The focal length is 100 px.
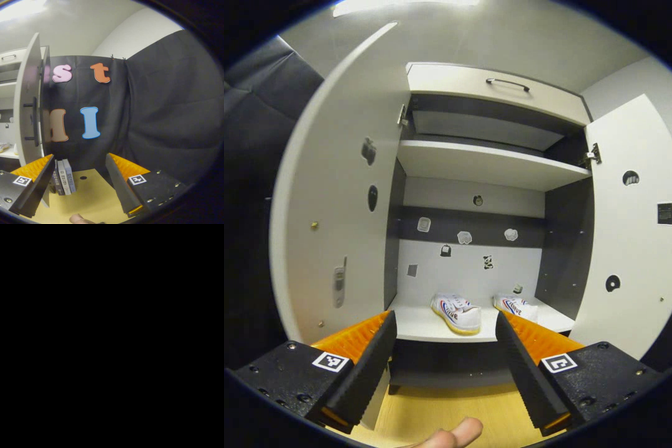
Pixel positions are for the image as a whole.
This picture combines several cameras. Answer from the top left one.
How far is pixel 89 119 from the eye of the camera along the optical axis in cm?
85.5

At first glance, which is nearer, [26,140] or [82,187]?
[26,140]

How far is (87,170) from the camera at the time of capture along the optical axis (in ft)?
2.576

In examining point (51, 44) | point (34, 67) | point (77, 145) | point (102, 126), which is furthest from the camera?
point (51, 44)

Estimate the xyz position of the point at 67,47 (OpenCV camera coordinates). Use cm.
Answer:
(-90.0, -181.1, 175.0)

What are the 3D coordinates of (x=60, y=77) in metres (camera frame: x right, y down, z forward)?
(-0.466, -0.378, 0.798)

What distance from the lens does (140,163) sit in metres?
0.862

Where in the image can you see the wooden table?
[92, 199]

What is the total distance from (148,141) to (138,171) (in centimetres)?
84.3

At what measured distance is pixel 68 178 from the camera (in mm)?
410

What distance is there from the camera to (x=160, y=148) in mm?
730

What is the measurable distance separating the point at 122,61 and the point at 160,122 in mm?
919

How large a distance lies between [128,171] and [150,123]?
81.9cm

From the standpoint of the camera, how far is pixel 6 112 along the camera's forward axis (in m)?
0.430

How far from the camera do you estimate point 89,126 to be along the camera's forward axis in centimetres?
84.6

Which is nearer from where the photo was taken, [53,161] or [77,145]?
[53,161]

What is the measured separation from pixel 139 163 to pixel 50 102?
108.1 centimetres

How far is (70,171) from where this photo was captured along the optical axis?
1.374 feet
